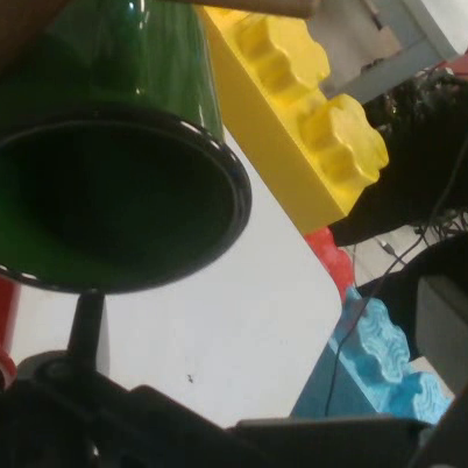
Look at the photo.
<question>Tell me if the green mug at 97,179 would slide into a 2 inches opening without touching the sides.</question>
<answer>No.</answer>
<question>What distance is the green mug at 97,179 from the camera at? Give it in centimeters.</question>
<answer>Estimated at 24.3 centimeters.</answer>
